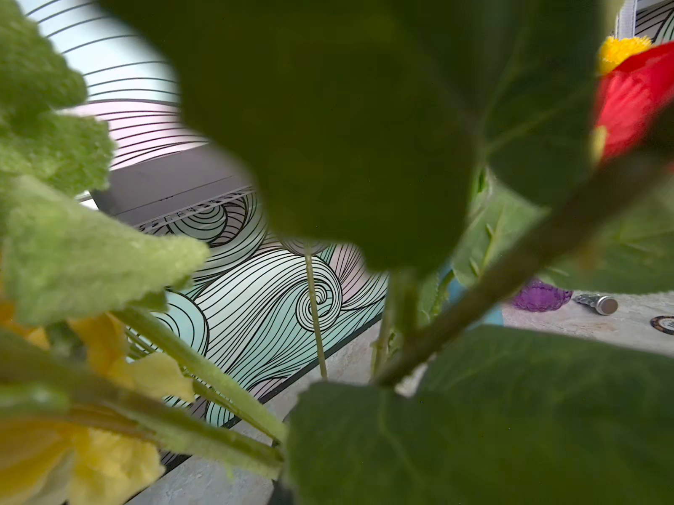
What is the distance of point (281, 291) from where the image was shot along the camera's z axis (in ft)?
1.73

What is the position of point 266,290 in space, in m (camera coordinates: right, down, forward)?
(-0.128, 0.066, 0.513)

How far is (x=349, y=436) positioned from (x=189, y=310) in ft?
1.50

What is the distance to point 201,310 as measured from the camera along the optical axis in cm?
45.7

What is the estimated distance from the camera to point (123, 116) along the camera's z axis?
370mm

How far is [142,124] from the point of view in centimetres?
38.2

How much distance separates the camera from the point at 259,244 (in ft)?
1.62

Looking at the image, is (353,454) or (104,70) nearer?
(353,454)

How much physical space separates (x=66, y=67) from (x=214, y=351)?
0.47 metres

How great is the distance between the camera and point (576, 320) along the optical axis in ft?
1.51

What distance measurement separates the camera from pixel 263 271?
505 millimetres

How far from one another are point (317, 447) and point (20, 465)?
2.95 inches

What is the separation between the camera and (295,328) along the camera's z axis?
55.0 centimetres

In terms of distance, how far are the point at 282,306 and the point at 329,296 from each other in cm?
10.1

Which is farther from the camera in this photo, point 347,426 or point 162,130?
point 162,130

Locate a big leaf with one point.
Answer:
[501,436]

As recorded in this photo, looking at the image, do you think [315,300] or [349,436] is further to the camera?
[315,300]

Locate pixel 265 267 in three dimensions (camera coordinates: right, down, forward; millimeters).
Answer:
(-129, 26, 507)
